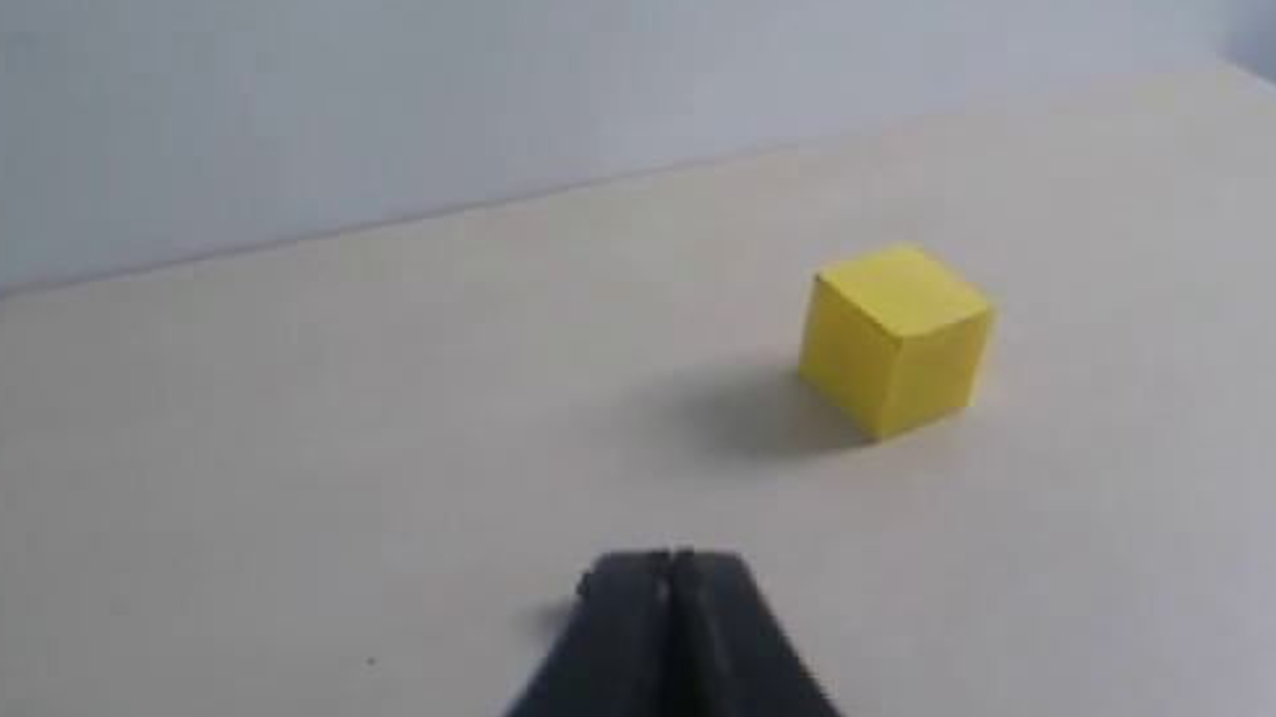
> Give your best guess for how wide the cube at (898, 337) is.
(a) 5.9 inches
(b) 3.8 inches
b
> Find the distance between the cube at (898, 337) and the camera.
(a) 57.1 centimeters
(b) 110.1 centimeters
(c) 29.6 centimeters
a
